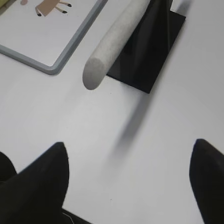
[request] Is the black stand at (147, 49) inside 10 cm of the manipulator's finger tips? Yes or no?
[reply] No
